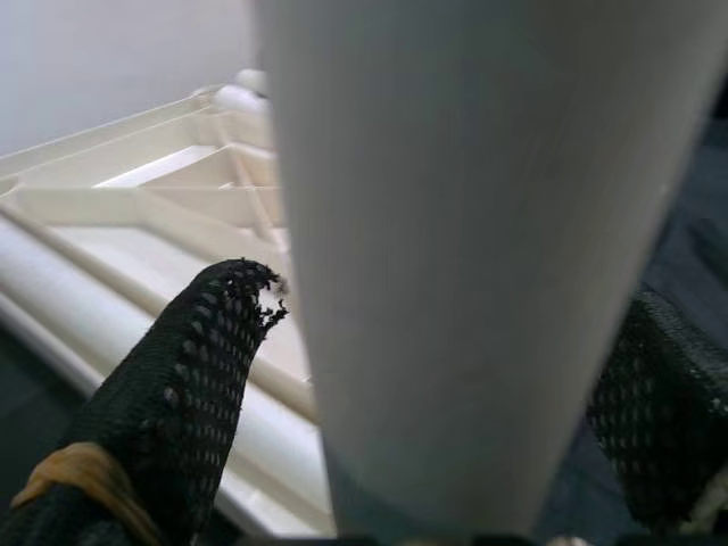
In this image, the depth of point [650, 332] is roughly 2.6 inches.
Looking through the camera, point [429, 157] is about 1.7 inches away.
Seen from the camera, point [377, 150] lies at a depth of 1.8 inches.
The range from the camera to point [637, 482] is 2.6 inches.
